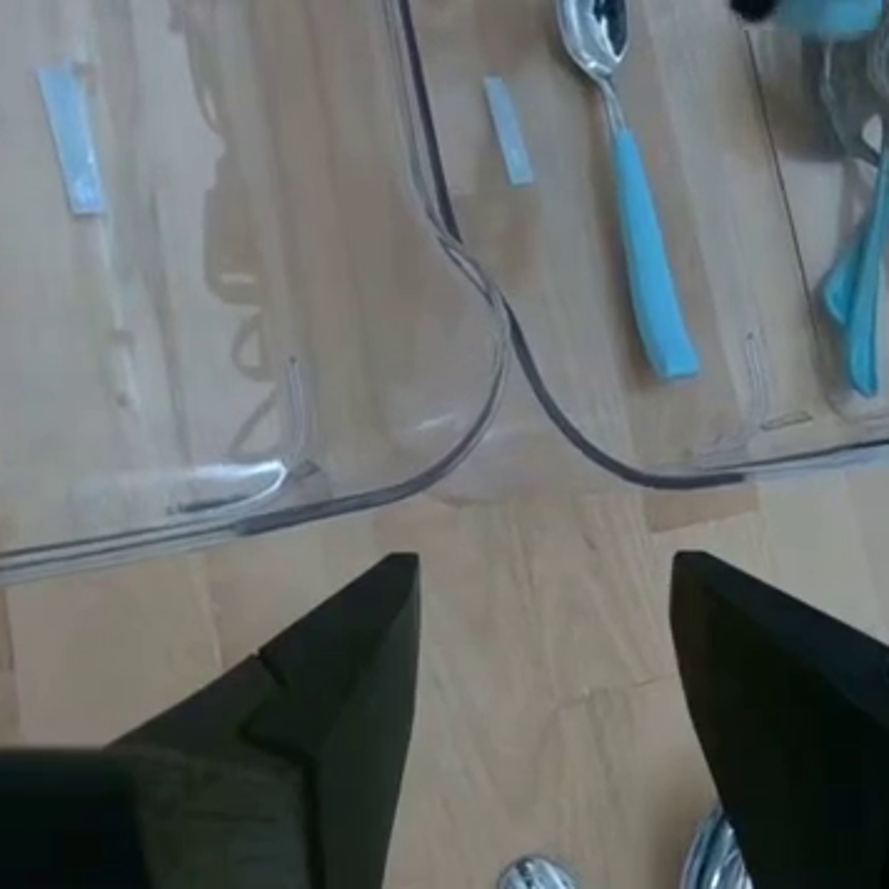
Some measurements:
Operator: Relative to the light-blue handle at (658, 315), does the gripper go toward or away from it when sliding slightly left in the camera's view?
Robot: away from
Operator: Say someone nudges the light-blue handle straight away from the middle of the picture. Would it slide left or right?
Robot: right
